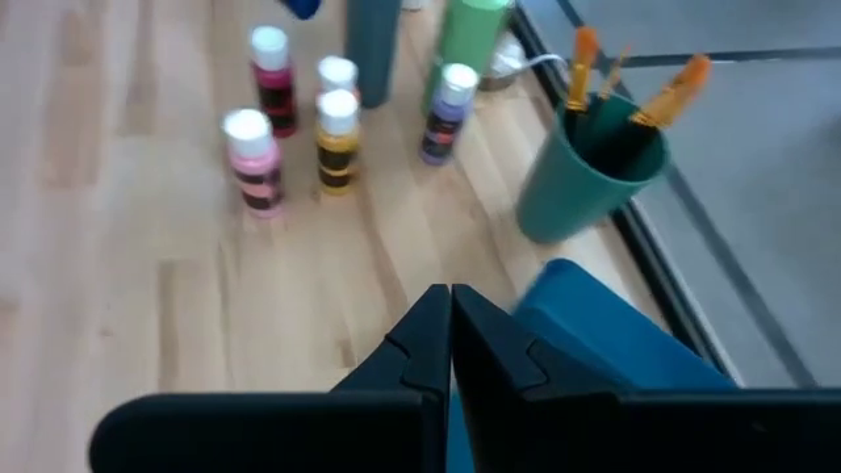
Prompt: Turned a quarter turn clockwise, would the pink bottle at column 270, row 41 sit above the cup in the picture?
Response: yes

Prompt: If this photo is mirrored horizontally, which side of the cup will the pink bottle at column 270, row 41 be on, left or right?
Response: right

Prompt: Reading the image from its top edge downward, does the pink bottle at column 270, row 41 come after the cup?
Response: no

